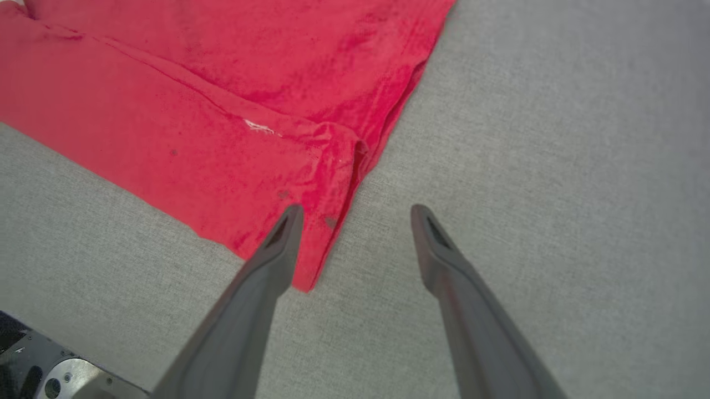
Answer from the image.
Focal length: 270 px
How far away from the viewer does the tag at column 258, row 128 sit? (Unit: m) 0.177 metres.
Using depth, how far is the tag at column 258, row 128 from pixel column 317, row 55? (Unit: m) 0.065 metres.
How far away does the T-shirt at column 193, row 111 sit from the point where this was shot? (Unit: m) 0.177 metres.
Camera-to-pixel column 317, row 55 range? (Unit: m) 0.186 metres.
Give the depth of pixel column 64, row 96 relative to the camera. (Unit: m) 0.179 metres.
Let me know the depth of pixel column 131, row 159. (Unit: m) 0.176 metres.
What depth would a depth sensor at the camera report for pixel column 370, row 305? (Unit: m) 0.173 metres.
